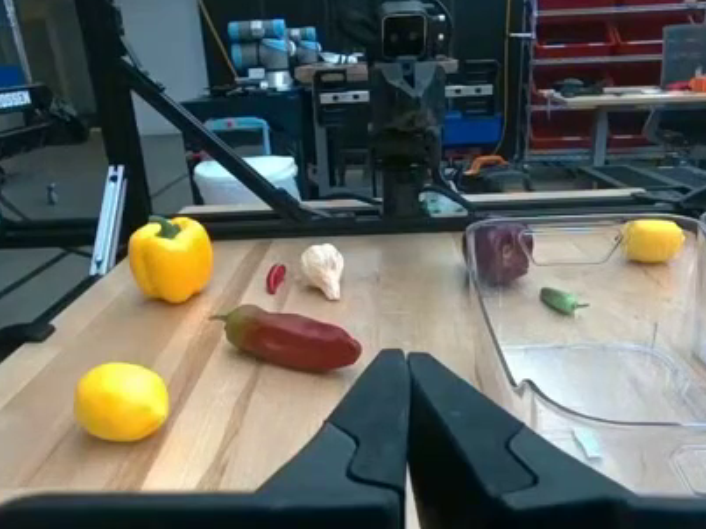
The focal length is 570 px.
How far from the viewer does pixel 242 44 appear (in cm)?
283.0

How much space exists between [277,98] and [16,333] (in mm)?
2279

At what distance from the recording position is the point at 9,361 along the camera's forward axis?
484 millimetres

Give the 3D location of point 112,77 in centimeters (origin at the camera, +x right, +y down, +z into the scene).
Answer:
(-29.3, -22.7, 69.6)

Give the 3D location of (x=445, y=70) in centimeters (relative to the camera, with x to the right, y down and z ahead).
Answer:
(9.1, -19.0, 56.0)

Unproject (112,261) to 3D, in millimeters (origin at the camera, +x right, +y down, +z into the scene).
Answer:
(-295, -3, 698)

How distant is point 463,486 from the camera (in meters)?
0.070

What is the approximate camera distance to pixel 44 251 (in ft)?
8.556

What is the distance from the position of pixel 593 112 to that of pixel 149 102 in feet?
11.739

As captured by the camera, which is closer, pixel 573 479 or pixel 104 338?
pixel 573 479

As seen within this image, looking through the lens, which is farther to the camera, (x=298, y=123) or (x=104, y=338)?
(x=298, y=123)

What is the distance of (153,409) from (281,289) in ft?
0.819

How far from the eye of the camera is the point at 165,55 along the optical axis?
13.297 feet

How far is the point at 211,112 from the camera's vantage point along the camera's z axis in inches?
104.96

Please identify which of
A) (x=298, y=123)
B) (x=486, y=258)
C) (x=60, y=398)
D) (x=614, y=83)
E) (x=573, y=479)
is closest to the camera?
(x=573, y=479)

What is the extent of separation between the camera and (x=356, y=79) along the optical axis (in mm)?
578

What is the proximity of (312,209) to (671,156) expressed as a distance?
3472mm

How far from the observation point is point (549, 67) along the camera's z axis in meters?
3.765

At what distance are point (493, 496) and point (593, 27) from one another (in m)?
4.449

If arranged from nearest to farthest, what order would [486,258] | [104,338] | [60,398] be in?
1. [60,398]
2. [104,338]
3. [486,258]

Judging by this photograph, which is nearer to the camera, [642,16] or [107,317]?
[107,317]

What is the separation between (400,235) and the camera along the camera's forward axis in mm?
746

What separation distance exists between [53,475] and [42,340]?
207 mm
